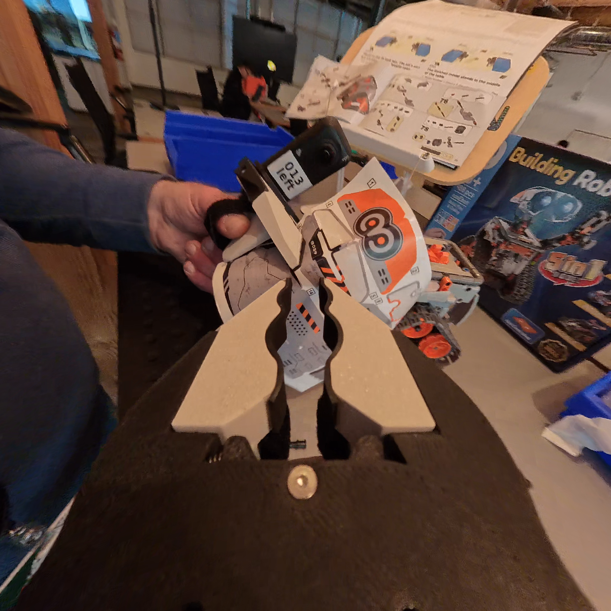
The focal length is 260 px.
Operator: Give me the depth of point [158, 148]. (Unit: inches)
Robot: 27.2 in
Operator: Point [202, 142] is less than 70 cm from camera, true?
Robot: yep
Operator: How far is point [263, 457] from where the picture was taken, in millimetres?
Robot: 202 mm
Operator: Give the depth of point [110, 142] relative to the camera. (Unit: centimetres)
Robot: 181.3 cm
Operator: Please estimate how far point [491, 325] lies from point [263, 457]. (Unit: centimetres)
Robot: 40.1 cm
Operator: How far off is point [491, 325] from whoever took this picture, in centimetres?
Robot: 41.0 cm
